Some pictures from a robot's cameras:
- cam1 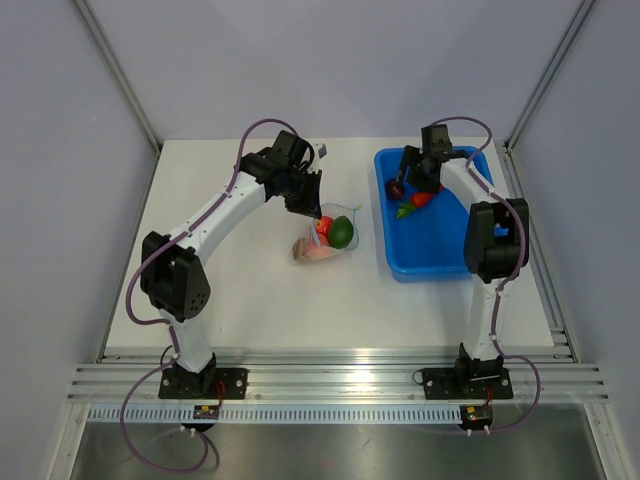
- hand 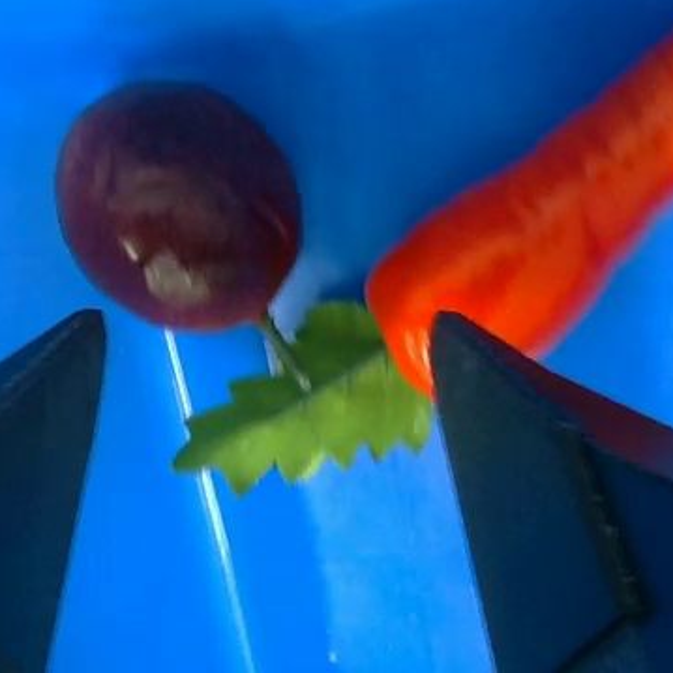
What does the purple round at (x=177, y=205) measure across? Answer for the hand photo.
57 mm
